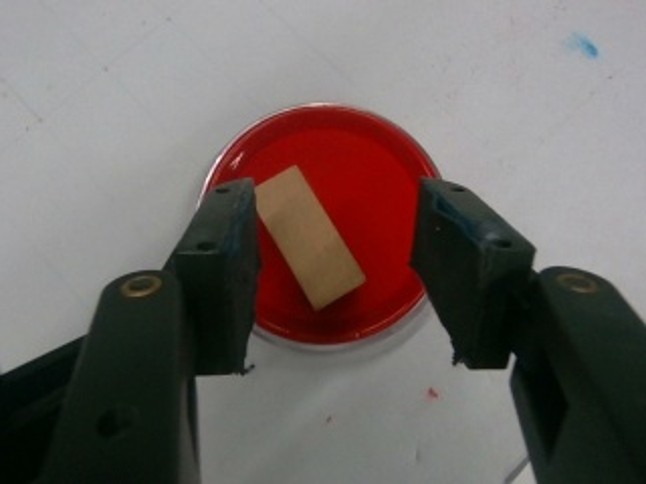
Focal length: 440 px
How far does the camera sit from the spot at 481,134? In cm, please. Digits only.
15.7
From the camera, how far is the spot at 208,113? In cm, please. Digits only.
15.6
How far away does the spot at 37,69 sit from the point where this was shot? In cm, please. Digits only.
15.8
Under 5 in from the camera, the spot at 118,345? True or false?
True.
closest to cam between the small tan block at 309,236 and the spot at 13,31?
small tan block at 309,236
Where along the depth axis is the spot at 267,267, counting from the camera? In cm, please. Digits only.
13.3
